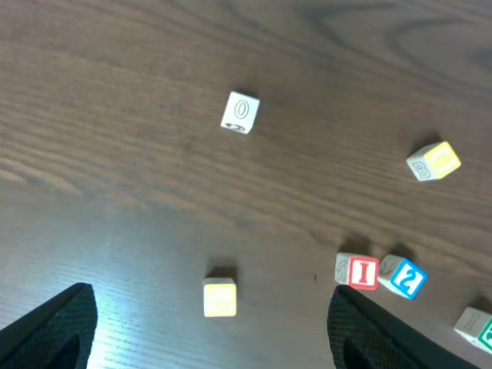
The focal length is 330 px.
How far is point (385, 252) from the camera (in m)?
0.36
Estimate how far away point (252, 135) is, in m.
0.36
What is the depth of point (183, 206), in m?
0.35
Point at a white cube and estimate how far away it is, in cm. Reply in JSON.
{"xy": [242, 107], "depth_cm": 33.0}
